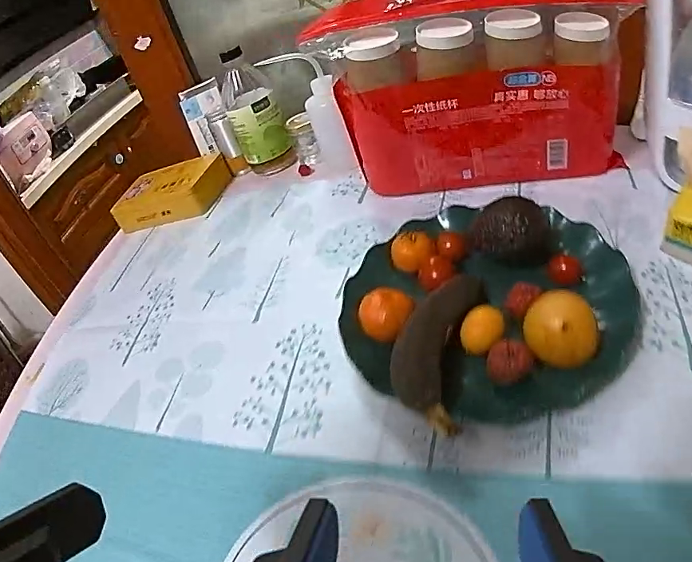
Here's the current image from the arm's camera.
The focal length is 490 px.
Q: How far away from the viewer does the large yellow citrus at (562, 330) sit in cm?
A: 30.0 centimeters
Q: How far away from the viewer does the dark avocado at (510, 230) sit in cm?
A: 38.5 centimeters
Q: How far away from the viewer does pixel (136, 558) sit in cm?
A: 32.0 centimeters
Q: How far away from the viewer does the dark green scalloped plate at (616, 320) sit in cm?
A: 32.4 centimeters
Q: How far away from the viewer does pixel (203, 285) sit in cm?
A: 54.9 centimeters
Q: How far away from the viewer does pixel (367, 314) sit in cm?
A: 37.6 centimeters
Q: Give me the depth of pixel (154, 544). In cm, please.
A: 32.5 centimeters
